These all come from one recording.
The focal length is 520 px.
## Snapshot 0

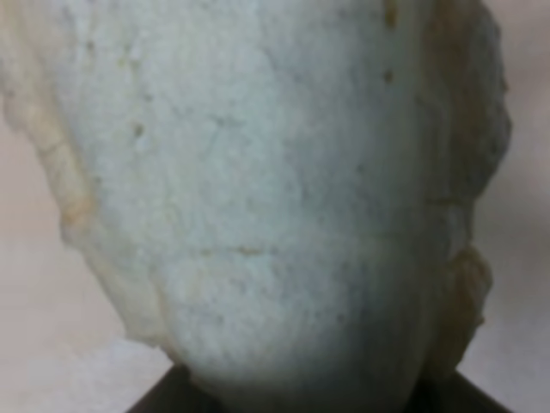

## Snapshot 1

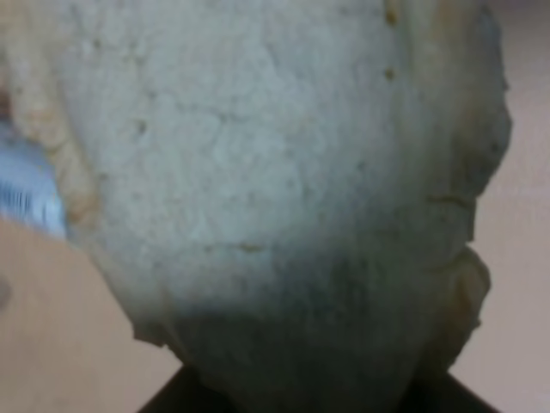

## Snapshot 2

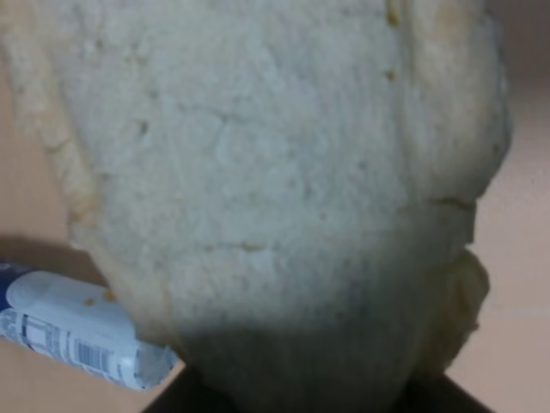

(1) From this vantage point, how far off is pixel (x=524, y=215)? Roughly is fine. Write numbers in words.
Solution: Twenty-six centimetres
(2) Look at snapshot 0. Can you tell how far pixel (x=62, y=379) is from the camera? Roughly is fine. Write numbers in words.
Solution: Twenty-five centimetres
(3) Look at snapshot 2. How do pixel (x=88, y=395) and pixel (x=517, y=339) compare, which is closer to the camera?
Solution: Pixel (x=517, y=339)
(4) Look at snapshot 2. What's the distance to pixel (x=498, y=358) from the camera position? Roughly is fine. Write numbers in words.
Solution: Twenty-eight centimetres
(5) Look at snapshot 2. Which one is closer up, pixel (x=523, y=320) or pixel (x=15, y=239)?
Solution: Pixel (x=523, y=320)
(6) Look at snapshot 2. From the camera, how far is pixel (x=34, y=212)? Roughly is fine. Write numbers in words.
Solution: Forty centimetres
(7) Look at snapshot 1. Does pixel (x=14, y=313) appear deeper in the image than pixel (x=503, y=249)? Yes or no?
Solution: Yes
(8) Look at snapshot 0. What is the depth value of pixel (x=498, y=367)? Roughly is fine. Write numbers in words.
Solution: Twenty-five centimetres
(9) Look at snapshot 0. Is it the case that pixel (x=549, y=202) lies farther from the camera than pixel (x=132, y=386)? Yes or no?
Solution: No
